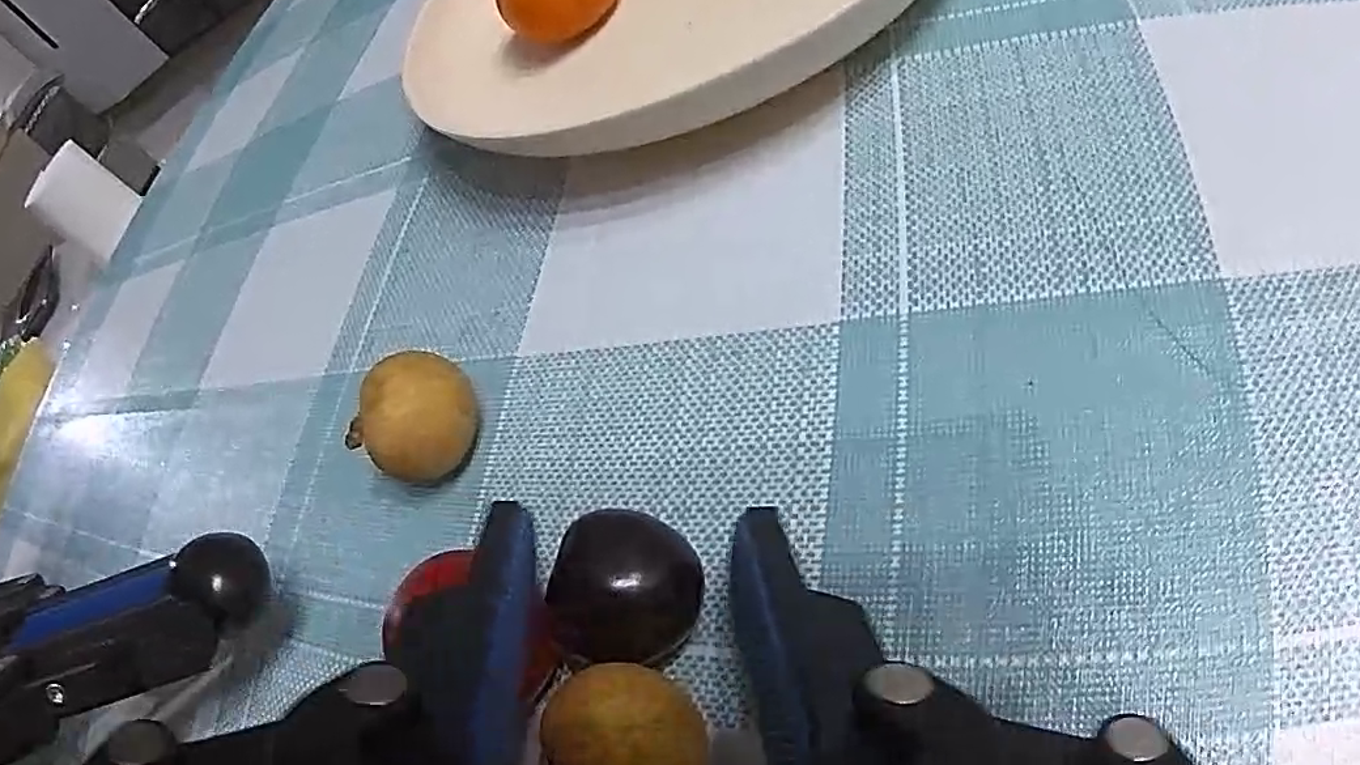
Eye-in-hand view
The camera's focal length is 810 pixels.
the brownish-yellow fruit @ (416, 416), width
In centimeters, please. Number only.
2.9
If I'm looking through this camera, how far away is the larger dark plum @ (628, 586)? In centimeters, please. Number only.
12.5
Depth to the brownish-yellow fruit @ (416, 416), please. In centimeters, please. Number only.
17.1
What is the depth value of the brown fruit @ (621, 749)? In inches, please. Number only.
4.3
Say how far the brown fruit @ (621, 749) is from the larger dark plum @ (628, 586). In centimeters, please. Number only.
2.7
